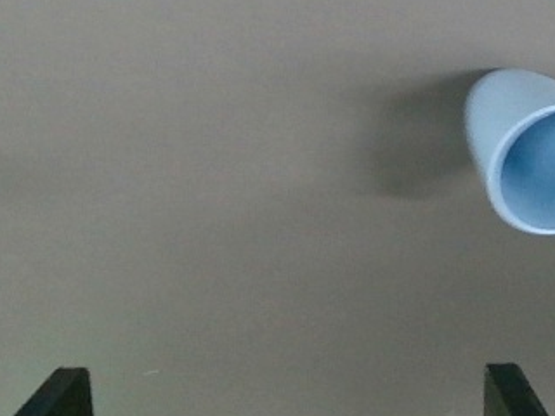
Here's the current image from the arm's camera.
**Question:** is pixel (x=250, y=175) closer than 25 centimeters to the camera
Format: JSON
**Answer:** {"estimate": false}

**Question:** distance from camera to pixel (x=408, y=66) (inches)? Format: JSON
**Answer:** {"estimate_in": 16.8}

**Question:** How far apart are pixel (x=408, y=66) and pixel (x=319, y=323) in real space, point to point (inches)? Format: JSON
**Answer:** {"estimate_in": 8.3}

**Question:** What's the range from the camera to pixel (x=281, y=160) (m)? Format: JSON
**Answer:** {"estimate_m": 0.458}

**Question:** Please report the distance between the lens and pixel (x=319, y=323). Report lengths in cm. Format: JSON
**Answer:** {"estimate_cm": 52.3}

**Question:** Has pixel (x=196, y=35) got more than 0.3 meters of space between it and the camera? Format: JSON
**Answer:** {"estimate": true}

